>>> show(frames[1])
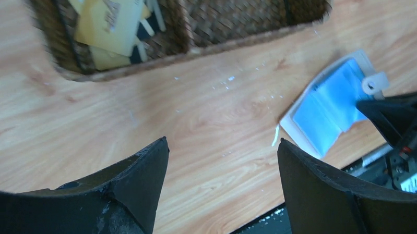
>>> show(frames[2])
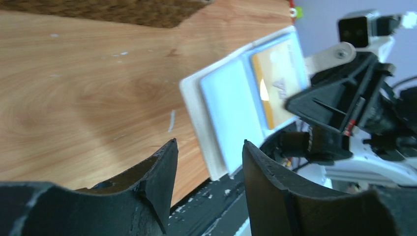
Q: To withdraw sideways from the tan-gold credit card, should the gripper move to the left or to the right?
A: Left
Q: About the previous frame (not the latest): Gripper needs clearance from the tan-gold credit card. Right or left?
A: Right
